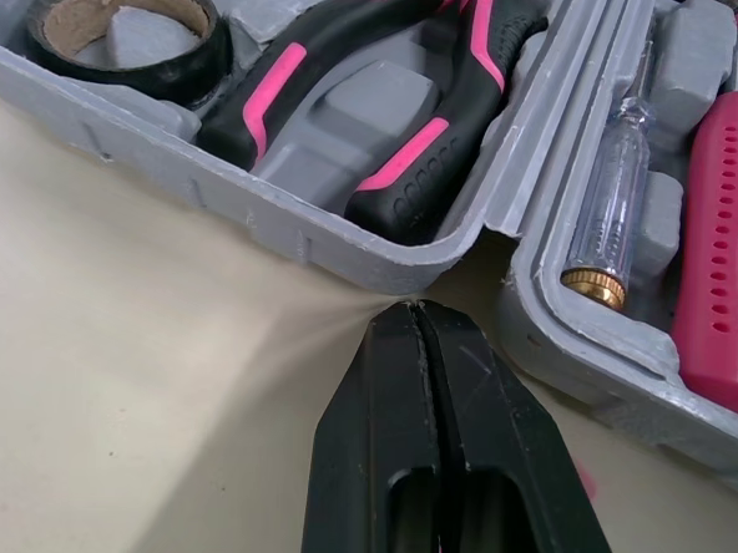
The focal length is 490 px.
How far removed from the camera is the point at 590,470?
95mm

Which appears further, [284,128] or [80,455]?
[284,128]

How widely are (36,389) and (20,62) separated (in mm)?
61

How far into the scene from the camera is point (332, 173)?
0.362ft

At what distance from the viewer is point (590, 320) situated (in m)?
0.083

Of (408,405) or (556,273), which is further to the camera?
(556,273)

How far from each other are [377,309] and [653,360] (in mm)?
52

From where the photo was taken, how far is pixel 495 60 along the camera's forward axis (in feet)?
0.386

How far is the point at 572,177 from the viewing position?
9.8cm

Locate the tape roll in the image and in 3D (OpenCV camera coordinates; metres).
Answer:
(132,75), at (-0.048, -0.041, 0.099)

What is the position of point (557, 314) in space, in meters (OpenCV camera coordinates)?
(0.031, 0.006, 0.081)

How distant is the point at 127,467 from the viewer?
8.7 centimetres

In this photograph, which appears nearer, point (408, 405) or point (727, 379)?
point (408, 405)

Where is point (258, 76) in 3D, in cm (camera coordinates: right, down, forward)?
(-2.3, -4.2, 10.1)

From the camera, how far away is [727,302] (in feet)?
0.306

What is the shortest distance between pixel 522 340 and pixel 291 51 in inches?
3.02

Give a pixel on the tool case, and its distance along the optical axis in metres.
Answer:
[307,237], 0.088 metres

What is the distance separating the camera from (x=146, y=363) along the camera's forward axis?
0.096 m

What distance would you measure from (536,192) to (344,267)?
40 millimetres
